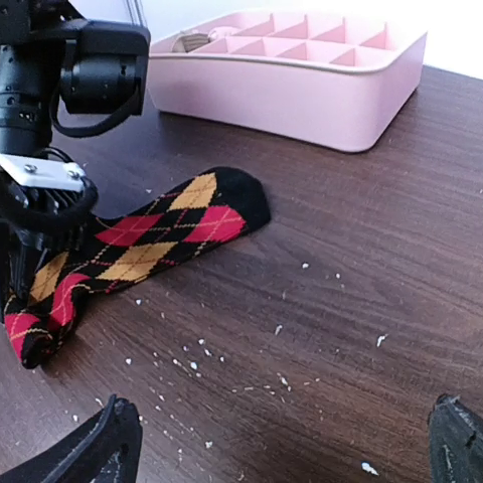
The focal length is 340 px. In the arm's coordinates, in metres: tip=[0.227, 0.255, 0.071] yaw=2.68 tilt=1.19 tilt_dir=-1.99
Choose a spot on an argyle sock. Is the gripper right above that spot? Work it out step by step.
Argyle sock: at (217, 206)
Where the gripper would land: (298, 452)
Offset right in the image: about -0.051 m
Offset up in the image: about 0.161 m
Image right, in the arm's axes = (cos(yaw), sin(yaw)) = (cos(2.68), sin(2.68)) = (-0.895, 0.445)
Image up, in the arm's axes = (-sin(yaw), cos(yaw)) = (-0.445, -0.895)
Move = offset right * image right + offset up * image up = -0.051 * (-0.895, 0.445) + 0.161 * (-0.445, -0.895) = (-0.026, -0.167) m
Target = tip + move = (0.227, 0.255) + (-0.026, -0.167) = (0.201, 0.088) m
Distance to move = sqrt((-0.026)^2 + (-0.167)^2) = 0.169 m
Lined up (within 0.02 m)? 0.169 >= 0.02, so no
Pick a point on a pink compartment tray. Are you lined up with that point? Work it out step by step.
Pink compartment tray: at (325, 79)
Where the gripper would land: (298, 452)
Offset right in the image: about 0.037 m
Offset up in the image: about 0.233 m
Image right, in the arm's axes = (cos(yaw), sin(yaw)) = (cos(2.68), sin(2.68)) = (-0.895, 0.445)
Image up, in the arm's axes = (-sin(yaw), cos(yaw)) = (-0.445, -0.895)
Move = offset right * image right + offset up * image up = 0.037 * (-0.895, 0.445) + 0.233 * (-0.445, -0.895) = (-0.137, -0.192) m
Target = tip + move = (0.227, 0.255) + (-0.137, -0.192) = (0.090, 0.063) m
Distance to move = sqrt((-0.137)^2 + (-0.192)^2) = 0.236 m
Lined up (within 0.02 m)? 0.236 >= 0.02, so no
